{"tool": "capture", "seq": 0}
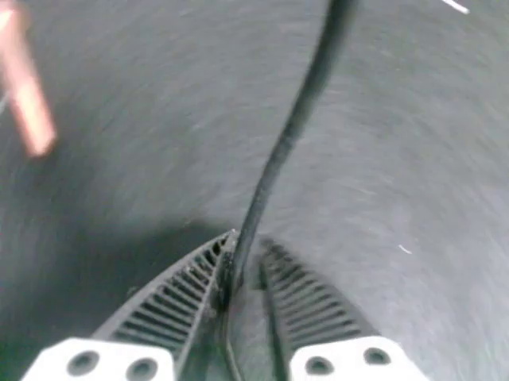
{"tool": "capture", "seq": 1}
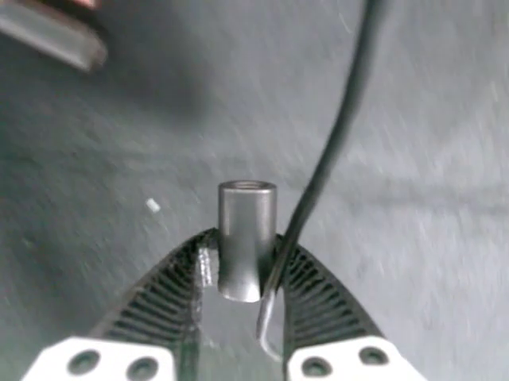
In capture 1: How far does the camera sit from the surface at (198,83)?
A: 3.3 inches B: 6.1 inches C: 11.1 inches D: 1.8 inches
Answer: B
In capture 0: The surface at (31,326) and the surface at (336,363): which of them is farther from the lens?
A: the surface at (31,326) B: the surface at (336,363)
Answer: A
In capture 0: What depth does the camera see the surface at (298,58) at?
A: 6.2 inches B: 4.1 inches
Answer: A
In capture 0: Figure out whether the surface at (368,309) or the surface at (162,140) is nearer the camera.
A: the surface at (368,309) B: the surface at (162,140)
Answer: A
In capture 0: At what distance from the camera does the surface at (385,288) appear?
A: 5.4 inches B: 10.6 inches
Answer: A
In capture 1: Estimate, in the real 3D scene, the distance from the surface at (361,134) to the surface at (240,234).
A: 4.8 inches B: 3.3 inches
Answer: B
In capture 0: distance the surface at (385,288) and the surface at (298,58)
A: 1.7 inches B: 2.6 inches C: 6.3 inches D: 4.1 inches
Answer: D
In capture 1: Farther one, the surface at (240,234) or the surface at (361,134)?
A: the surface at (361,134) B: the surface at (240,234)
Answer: A
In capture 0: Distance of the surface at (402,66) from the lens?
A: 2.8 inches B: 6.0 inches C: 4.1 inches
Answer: B
